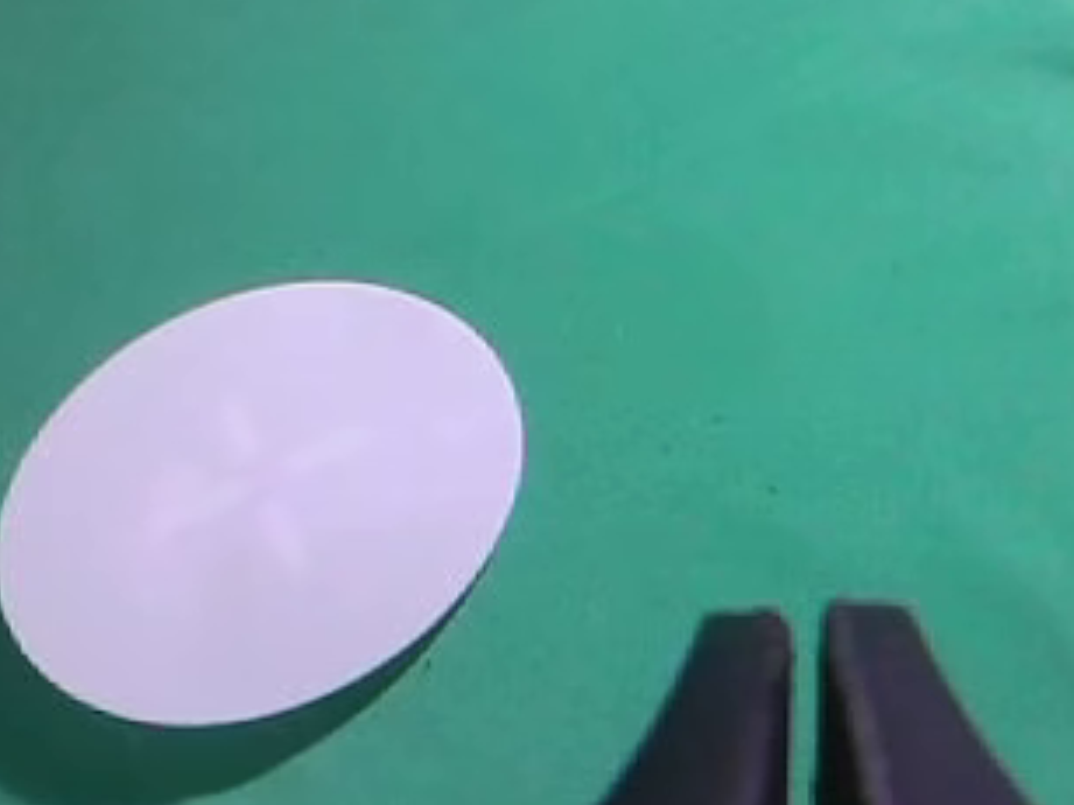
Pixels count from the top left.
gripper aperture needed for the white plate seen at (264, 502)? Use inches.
4.7 inches or so.

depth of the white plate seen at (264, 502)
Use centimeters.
It's about 38.8 centimeters away.

